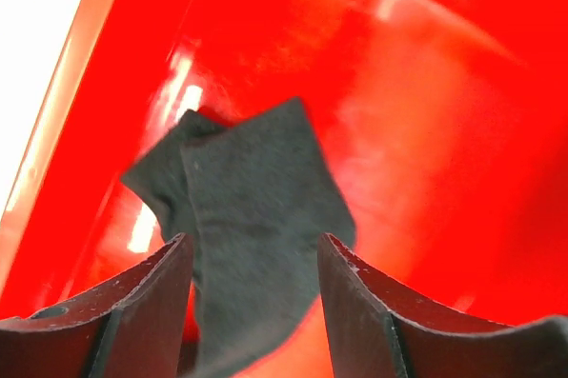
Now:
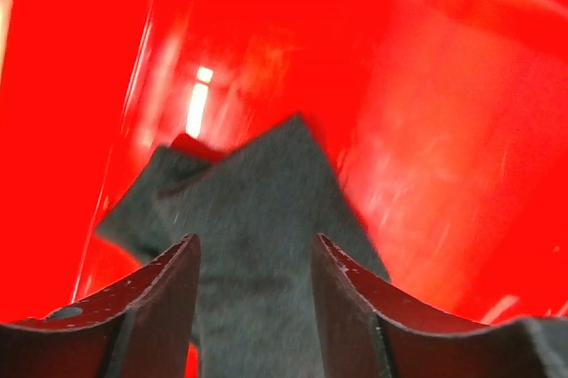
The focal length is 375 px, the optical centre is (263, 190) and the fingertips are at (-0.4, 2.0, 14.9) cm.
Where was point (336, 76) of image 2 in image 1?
[326, 73]
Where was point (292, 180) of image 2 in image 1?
[287, 149]
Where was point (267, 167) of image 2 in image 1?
[269, 136]
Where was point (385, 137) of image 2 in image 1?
[359, 122]
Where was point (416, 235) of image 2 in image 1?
[379, 204]
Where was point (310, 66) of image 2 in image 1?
[307, 63]
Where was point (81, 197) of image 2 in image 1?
[119, 146]
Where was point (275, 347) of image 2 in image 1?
[263, 282]
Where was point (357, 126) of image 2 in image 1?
[338, 111]
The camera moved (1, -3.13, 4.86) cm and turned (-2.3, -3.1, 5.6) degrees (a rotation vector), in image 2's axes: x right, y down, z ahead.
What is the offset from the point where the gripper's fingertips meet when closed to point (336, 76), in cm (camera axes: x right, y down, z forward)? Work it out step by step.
Same point in image 1: (326, 73)
Lens distortion: small
Corrected for the turn = (326, 73) rotated by (2.3, 3.1, -5.6) degrees = (335, 48)
Disparity in y = 48 − 76 = -28 px
Pixels from centre = 48 − 190 = -142 px
Depth = (focal length × move down − pixels from centre × move ahead) / disparity = (375 × (-3.13) − (-142) × 4.86) / (-28) = (-1173.75 − (-690.12)) / (-28) = -483.63 / (-28) = 17.3 cm
Right of the camera = (x − centre x) × depth / focal length = (336 − 263) × 17.3 / 375 = 3.4 cm
Down from the camera = (y − centre y) × depth / focal length = (76 − 190) × 17.3 / 375 = -5.3 cm
From the fingertips = (right, down, depth) − fingertips = (3.4, -5.3, 17.3) − (-0.4, 2.0, 14.9) = (3.8, -7.3, 2.4) cm
Between the fingers? no
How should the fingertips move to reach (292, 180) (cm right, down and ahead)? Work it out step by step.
Same point in image 1: (287, 149)
Lens distortion: small
Corrected for the turn = (287, 149) rotated by (2.3, 3.1, -5.6) degrees = (303, 130)
Disparity in y = 130 − 180 = -50 px
Pixels from centre = 130 − 190 = -60 px
Depth = (focal length × move down − pixels from centre × move ahead) / disparity = (375 × (-3.13) − (-60) × 4.86) / (-50) = (-1173.75 − (-291.6)) / (-50) = -882.15 / (-50) = 17.6 cm
Right of the camera = (x − centre x) × depth / focal length = (292 − 263) × 17.6 / 375 = 1.4 cm
Down from the camera = (y − centre y) × depth / focal length = (180 − 190) × 17.6 / 375 = -0.5 cm
From the fingertips = (right, down, depth) − fingertips = (1.4, -0.5, 17.6) − (-0.4, 2.0, 14.9) = (1.8, -2.5, 2.7) cm
Between the fingers? no
